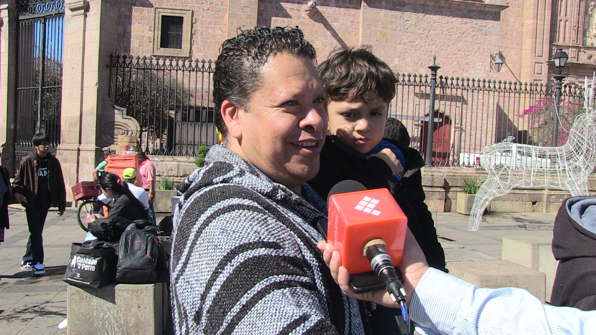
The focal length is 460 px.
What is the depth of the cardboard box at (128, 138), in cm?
1000.8
